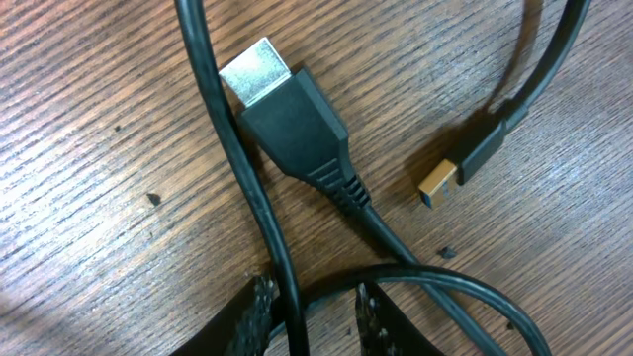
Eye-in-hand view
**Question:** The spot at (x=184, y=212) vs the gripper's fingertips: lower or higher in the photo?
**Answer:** higher

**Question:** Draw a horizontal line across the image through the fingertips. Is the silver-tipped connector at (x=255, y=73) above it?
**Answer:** yes

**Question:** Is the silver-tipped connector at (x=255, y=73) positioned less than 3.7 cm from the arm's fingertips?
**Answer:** no

